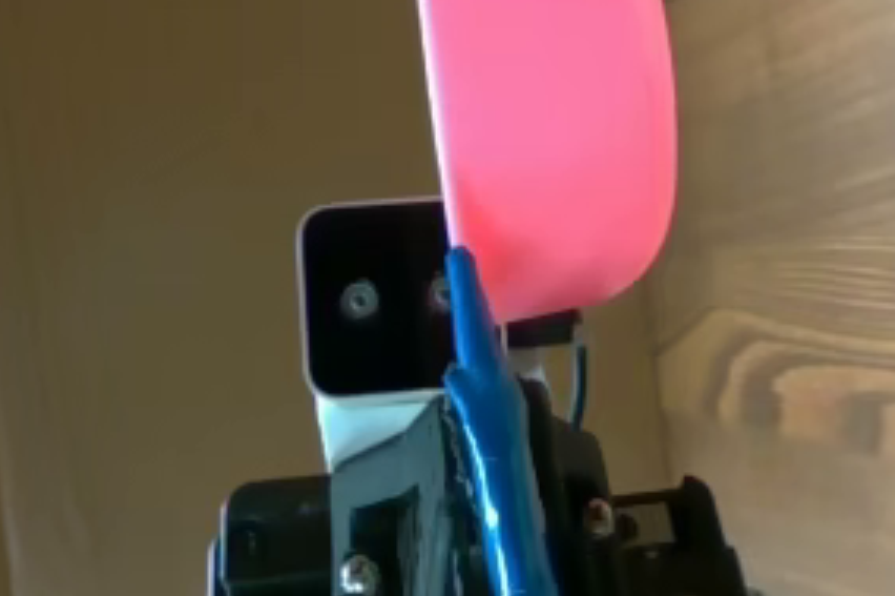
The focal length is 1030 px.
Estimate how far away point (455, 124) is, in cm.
13.0
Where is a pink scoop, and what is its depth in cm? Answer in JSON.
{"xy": [543, 14], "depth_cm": 13.2}
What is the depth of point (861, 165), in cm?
68.0
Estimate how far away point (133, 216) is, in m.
0.888
